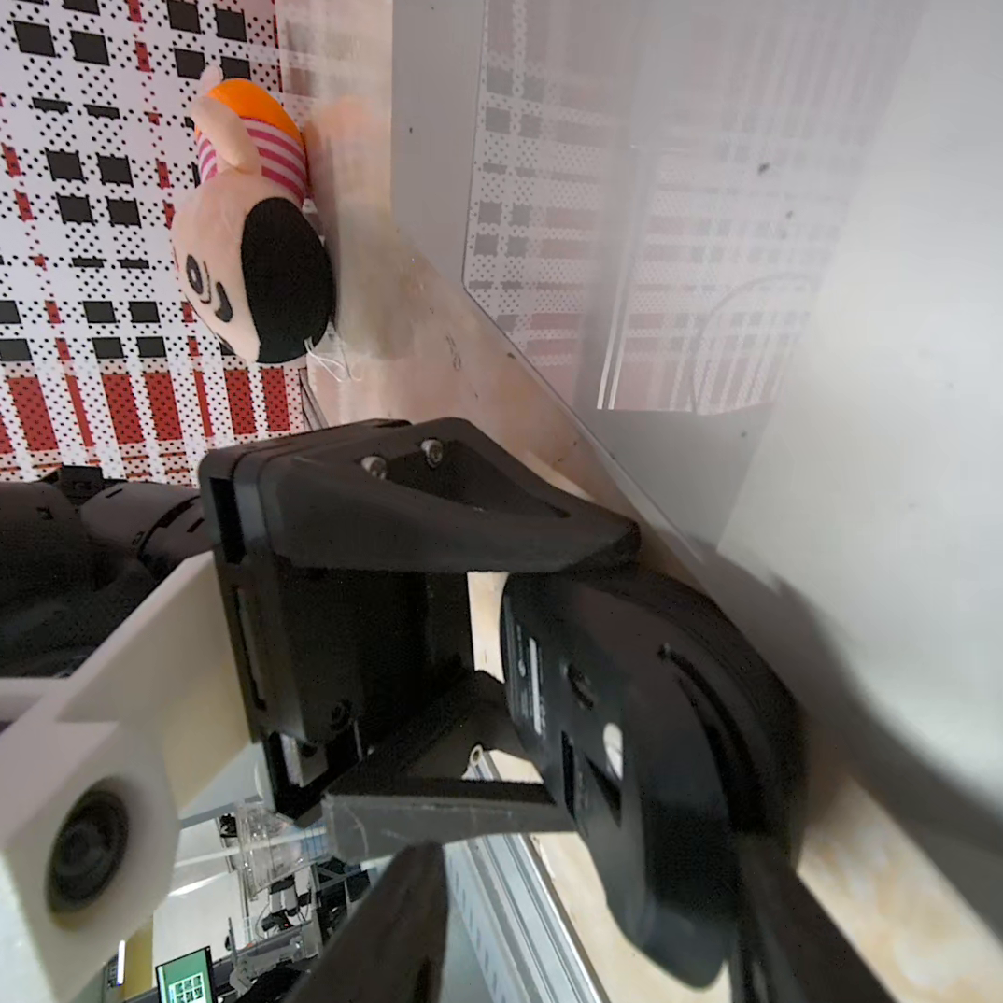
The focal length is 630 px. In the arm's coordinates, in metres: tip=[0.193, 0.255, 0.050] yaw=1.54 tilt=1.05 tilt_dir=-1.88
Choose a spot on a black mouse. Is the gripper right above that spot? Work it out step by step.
Black mouse: at (643, 740)
Going straight down, the gripper lands at: (657, 857)
Offset right in the picture ≈ -0.006 m
Offset up in the picture ≈ 0.016 m
Picture right, in the arm's axes = (cos(yaw), sin(yaw)) = (cos(1.54), sin(1.54)) = (0.031, 1.000)
Picture up, in the arm's axes = (-sin(yaw), cos(yaw)) = (-1.000, 0.031)
Move = offset right * picture right + offset up * picture up = -0.006 * (0.031, 1.000) + 0.016 * (-1.000, 0.031) = (-0.016, -0.006) m
New position = tip + move = (0.193, 0.255) + (-0.016, -0.006) = (0.177, 0.249) m
Length of the move = sqrt((-0.016)^2 + (-0.006)^2) = 0.017 m
Lined up (within 0.02 m)? 0.017 < 0.02, so yes
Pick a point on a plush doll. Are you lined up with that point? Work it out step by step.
Plush doll: at (259, 266)
Going straight down, the gripper lands at: (657, 857)
Offset right in the picture ≈ -0.400 m
Offset up in the picture ≈ 0.136 m
Picture right, in the arm's axes = (cos(yaw), sin(yaw)) = (cos(1.54), sin(1.54)) = (0.031, 1.000)
Picture up, in the arm's axes = (-sin(yaw), cos(yaw)) = (-1.000, 0.031)
Move = offset right * picture right + offset up * picture up = -0.400 * (0.031, 1.000) + 0.136 * (-1.000, 0.031) = (-0.148, -0.396) m
New position = tip + move = (0.193, 0.255) + (-0.148, -0.396) = (0.045, -0.141) m
Length of the move = sqrt((-0.148)^2 + (-0.396)^2) = 0.423 m
Lined up (within 0.02 m)? 0.423 >= 0.02, so no
